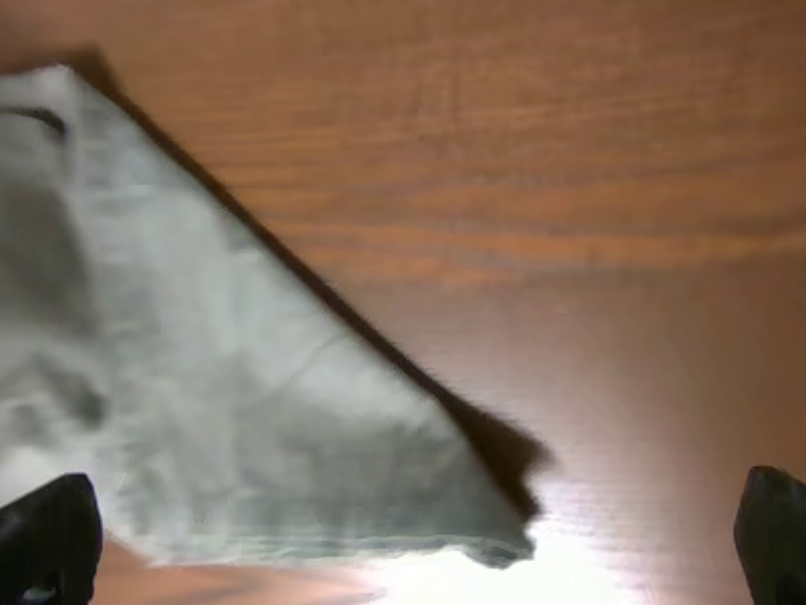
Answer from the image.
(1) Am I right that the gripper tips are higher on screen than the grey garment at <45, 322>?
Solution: No.
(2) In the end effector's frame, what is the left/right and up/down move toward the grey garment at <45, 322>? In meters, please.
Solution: The sideways and vertical offset from the gripper's axis to the grey garment at <45, 322> is 0.232 meters to the left and 0.118 meters down.
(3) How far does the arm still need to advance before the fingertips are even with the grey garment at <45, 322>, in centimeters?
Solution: About 28.6 centimeters.
